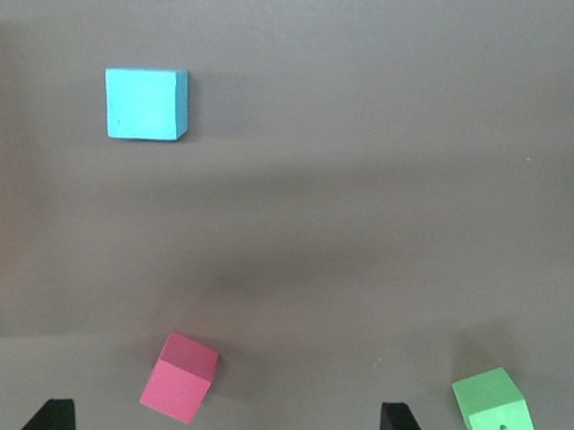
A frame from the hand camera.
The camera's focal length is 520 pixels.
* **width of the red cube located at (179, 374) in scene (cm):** 6.0
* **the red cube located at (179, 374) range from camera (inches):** 20.7
